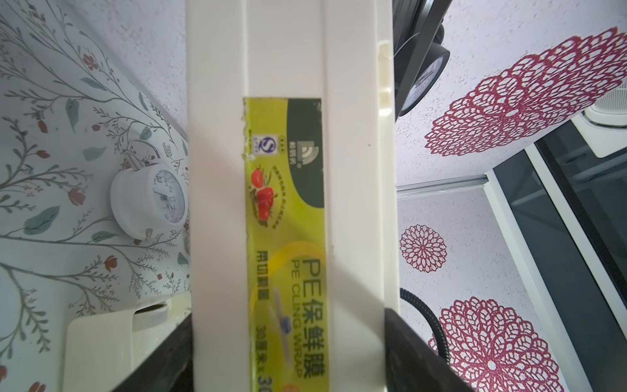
Measured from the camera, the spot at pixel (487, 349) is seventy-one centimetres away.
Measured from the camera, the spot at pixel (228, 367) is seven centimetres away.
Measured from the camera, the spot at pixel (98, 222) is twenty-four centimetres away.
Measured from the camera, the spot at pixel (393, 288) is eight centimetres away.
Measured from the camera, the spot at pixel (96, 64) is twenty-seven centimetres away.
Measured from the camera, the spot at pixel (90, 307) is twenty-one centimetres away.
The image puts the spot at pixel (51, 186) at a depth of twenty centimetres.
